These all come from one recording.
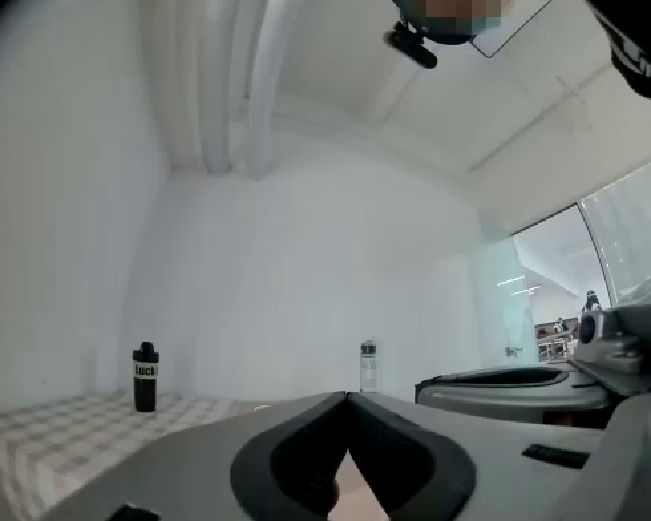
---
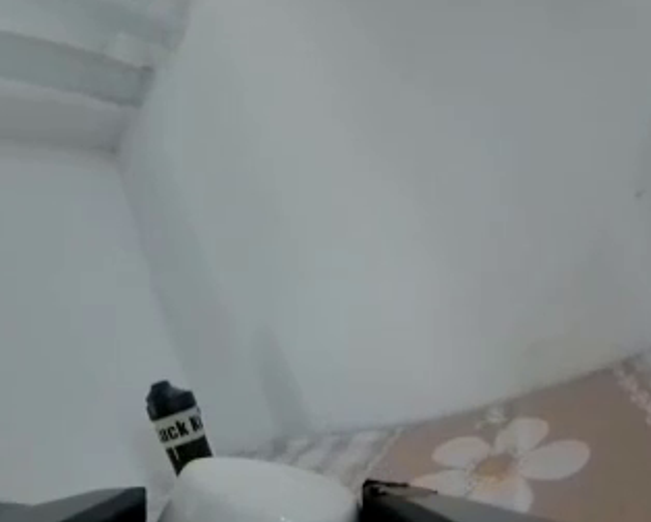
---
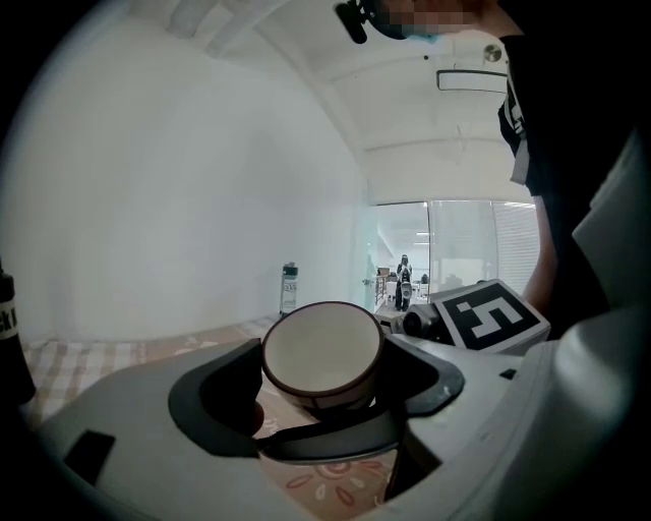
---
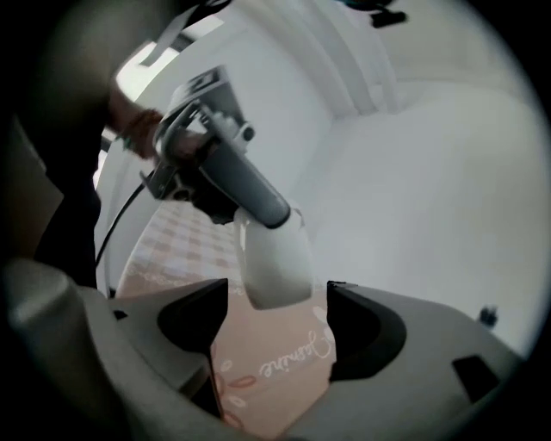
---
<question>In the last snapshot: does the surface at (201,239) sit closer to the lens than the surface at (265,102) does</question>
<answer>Yes</answer>
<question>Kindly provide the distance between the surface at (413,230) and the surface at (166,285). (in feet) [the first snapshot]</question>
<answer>Approx. 4.8 feet</answer>
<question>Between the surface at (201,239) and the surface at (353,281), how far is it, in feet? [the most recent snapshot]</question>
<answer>Approx. 1.8 feet</answer>
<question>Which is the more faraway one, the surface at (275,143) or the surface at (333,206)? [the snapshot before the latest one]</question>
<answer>The surface at (333,206)</answer>
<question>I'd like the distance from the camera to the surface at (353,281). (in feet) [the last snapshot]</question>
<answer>Approx. 1.4 feet</answer>
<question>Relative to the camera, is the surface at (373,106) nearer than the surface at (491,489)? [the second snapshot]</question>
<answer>No</answer>
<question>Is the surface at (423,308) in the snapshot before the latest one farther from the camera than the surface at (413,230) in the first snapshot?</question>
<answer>No</answer>
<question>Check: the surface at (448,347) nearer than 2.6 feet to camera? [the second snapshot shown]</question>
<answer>Yes</answer>
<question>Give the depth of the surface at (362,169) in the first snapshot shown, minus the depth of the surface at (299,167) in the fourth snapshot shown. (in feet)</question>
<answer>1.7 feet</answer>
